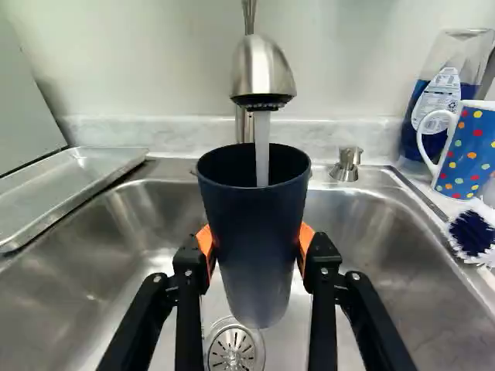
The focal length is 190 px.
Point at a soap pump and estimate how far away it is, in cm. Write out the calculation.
Pixel: (346, 165)
Edges: (342, 180), (347, 147)
Size in pixels = sqrt((347 - 342)^2 + (180 - 147)^2) = 33 px
Real size: about 6.5 cm
Depth = focal length * real size / size in pixels = 190 * 6.5 / 33 = 37.4 cm
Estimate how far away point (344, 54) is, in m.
0.354
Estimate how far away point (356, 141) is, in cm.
41.5
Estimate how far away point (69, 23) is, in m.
0.372
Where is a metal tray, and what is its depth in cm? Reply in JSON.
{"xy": [65, 182], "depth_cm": 37.8}
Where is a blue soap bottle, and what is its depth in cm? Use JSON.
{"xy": [418, 107], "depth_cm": 33.3}
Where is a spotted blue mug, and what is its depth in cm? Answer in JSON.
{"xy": [464, 151], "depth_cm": 26.8}
